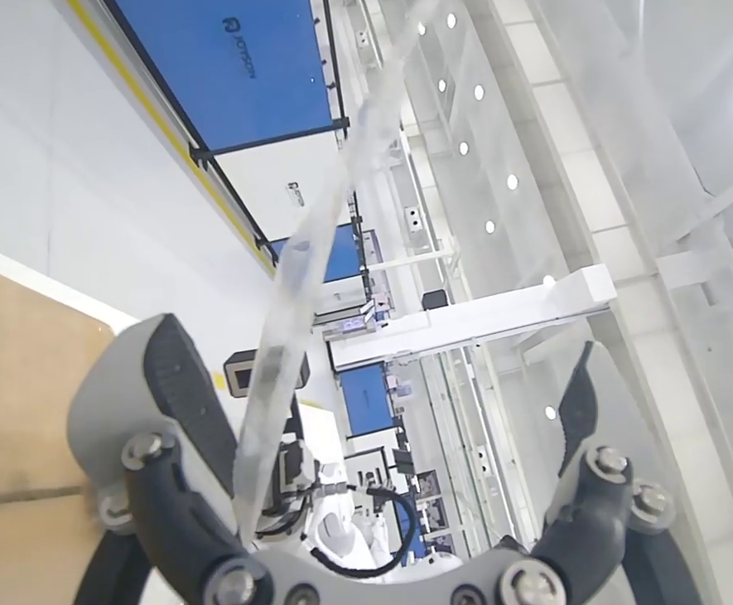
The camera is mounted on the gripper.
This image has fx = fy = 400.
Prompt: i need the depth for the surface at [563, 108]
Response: approximately 6.84 m

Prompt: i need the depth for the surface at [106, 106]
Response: approximately 1.92 m

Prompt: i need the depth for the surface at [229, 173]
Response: approximately 3.26 m

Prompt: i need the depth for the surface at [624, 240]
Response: approximately 6.28 m

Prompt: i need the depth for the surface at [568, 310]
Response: approximately 6.68 m

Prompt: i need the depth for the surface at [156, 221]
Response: approximately 2.19 m

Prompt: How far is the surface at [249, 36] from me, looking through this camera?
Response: approximately 2.27 m

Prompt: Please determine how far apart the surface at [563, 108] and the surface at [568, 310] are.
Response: approximately 3.53 m

